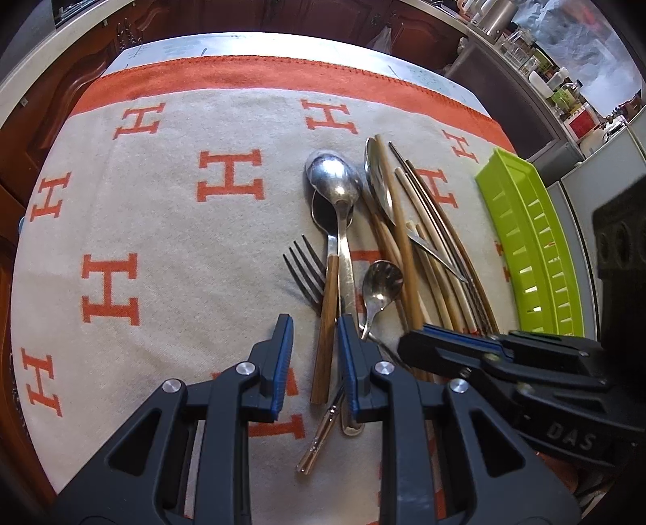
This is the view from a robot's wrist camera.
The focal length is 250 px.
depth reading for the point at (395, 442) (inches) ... 1.9
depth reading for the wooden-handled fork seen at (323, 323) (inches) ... 5.3
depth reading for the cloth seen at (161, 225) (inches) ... 5.3
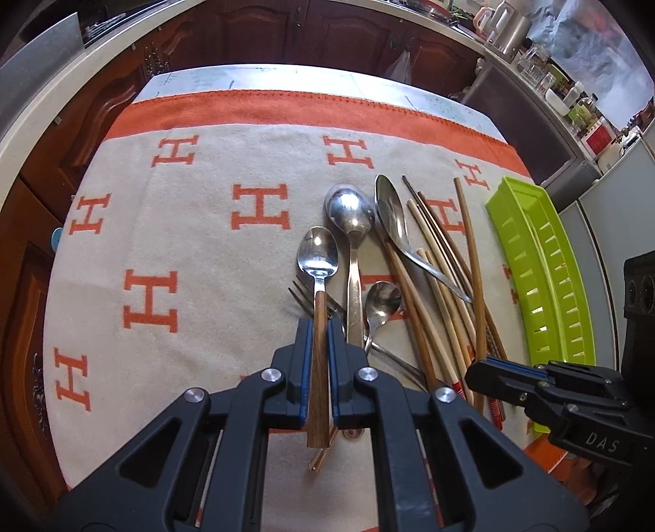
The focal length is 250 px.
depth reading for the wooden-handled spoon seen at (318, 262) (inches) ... 6.7
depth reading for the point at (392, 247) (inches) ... 7.6
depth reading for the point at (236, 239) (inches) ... 7.0
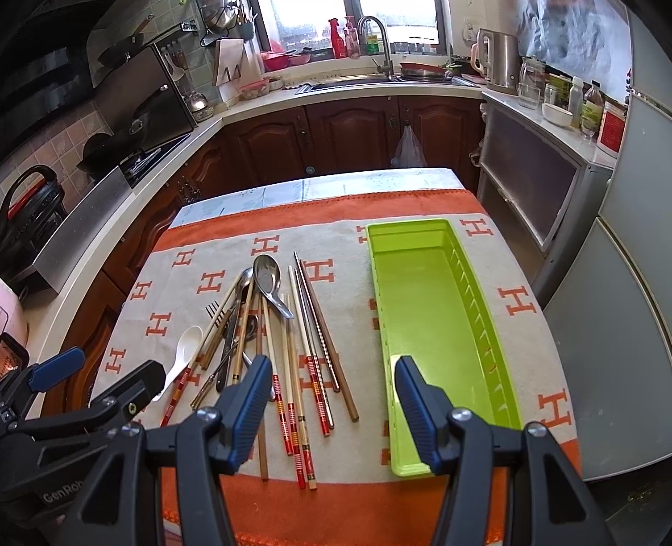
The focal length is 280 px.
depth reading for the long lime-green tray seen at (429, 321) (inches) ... 11.8
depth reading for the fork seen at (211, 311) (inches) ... 14.3
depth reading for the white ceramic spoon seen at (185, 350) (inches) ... 12.5
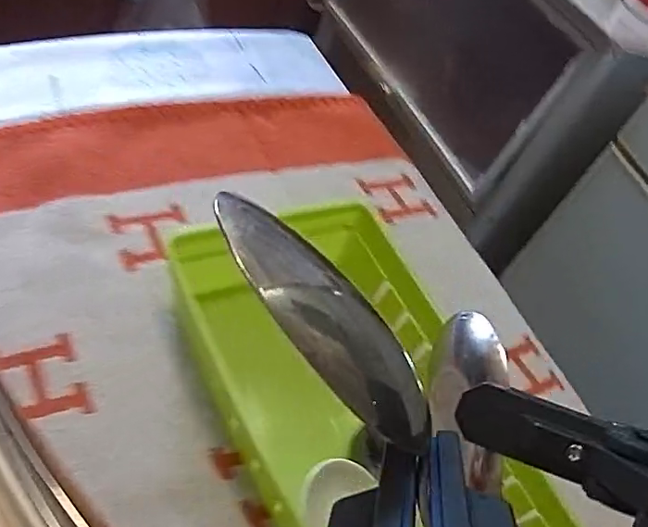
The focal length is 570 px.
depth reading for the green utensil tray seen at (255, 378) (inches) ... 11.5
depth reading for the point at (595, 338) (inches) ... 26.7
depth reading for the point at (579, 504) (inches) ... 11.6
